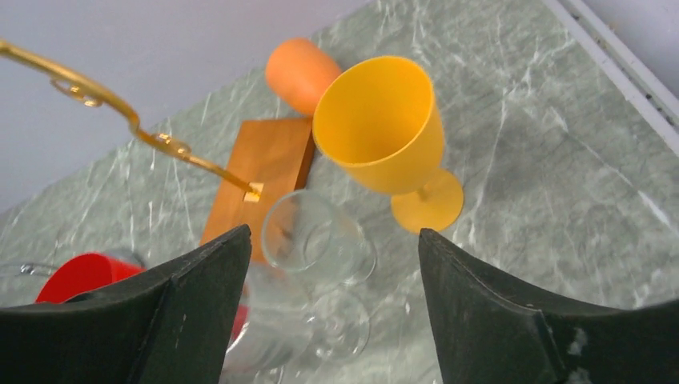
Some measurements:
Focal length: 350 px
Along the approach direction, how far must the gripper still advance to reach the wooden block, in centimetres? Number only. 23.9
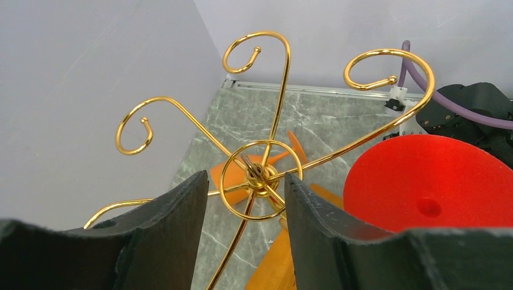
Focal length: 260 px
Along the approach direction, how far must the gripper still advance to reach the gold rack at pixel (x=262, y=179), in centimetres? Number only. 1.3
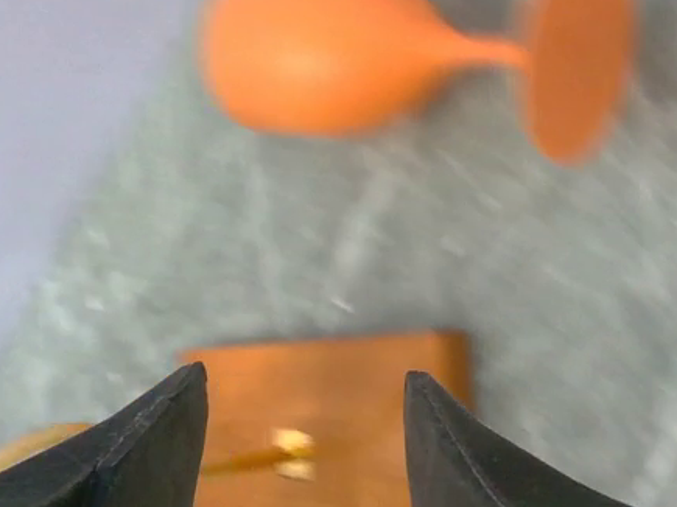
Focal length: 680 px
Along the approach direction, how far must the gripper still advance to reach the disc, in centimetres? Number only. 13.4
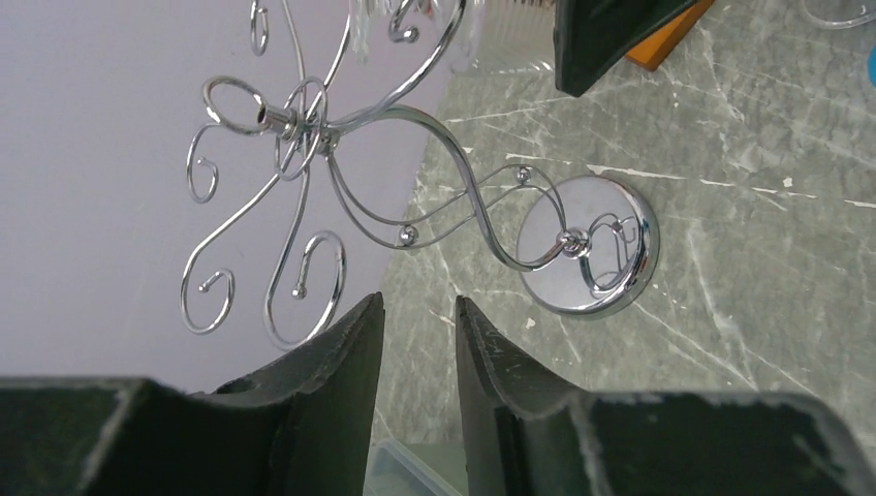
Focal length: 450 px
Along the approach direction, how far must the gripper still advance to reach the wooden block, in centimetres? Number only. 34.0
